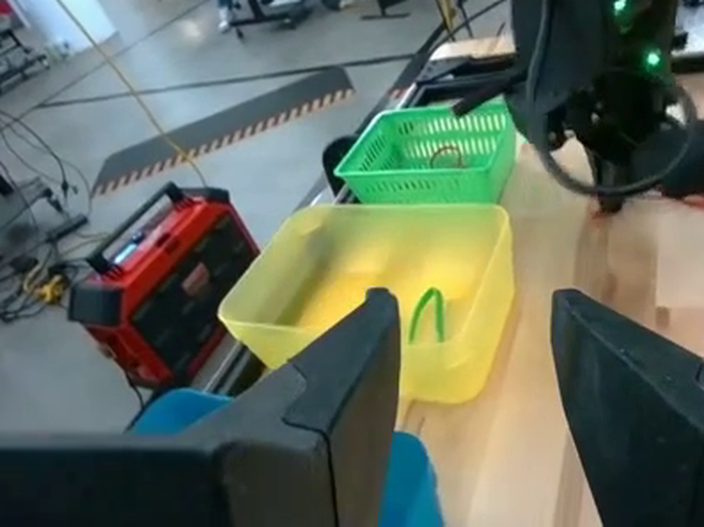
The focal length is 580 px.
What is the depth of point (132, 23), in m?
5.46
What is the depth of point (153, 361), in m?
1.54
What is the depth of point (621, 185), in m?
0.40
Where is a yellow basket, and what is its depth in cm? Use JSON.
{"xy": [343, 251], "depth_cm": 48.6}
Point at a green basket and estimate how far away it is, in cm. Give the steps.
Position in the image: (430, 155)
Opposite edges: (344, 158), (514, 149)
Apparent size = √((514 − 344)² + (158 − 149)²) = 170 px
Physical size ≈ 15.7 cm
Distance from the camera = focal length × physical size / apparent size = 580 × 15.7 / 170 = 53.6 cm
